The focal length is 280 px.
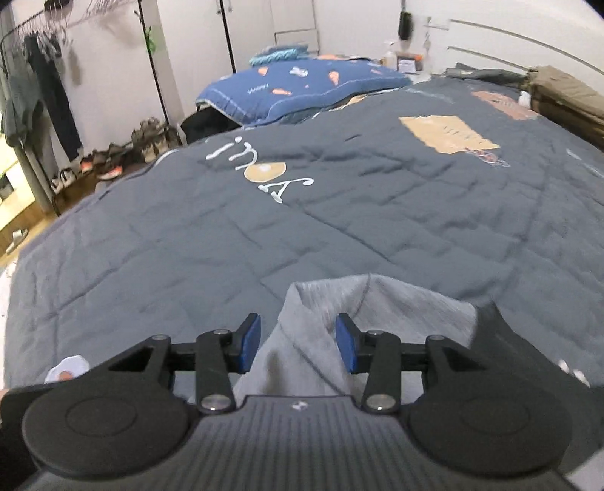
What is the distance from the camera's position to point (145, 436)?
0.137 feet

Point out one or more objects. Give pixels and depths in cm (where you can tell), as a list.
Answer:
- sweatshirt (377, 302): 22.2 cm
- quilt (302, 227): 32.3 cm
- blue patterned pillow (302, 91): 69.0 cm
- clothes rack (41, 76)

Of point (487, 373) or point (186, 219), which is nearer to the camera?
point (487, 373)

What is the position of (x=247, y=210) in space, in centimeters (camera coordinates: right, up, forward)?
(-6.6, 5.5, 35.8)

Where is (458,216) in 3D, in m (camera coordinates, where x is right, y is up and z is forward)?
(0.198, 0.045, 0.306)

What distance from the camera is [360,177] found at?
38.7 cm

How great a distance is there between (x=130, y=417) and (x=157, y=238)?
0.343 m

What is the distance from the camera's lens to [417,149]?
446 millimetres

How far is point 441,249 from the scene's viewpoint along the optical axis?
275 millimetres

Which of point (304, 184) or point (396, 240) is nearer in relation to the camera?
point (396, 240)

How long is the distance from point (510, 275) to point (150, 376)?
0.323m

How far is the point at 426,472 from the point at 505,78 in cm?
143.1

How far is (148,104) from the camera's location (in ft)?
5.410

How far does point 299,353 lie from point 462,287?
0.571ft

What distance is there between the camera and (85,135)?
4.835ft

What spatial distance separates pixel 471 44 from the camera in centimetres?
91.4

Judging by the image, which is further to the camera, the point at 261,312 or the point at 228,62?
the point at 228,62

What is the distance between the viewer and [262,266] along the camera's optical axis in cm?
28.8
